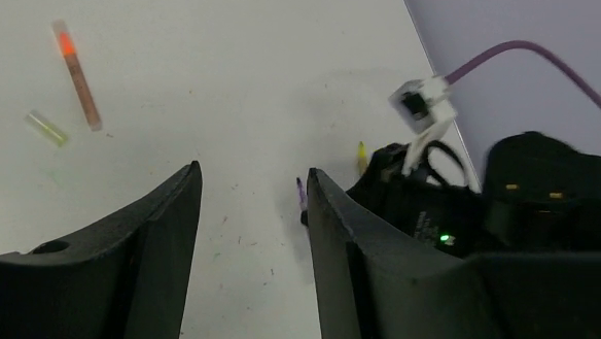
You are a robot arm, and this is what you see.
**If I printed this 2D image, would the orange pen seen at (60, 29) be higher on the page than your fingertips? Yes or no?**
Yes.

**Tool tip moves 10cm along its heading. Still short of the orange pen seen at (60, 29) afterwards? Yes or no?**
Yes

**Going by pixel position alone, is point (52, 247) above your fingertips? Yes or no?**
No.

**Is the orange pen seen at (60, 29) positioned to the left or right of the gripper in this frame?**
Confirmed: left.

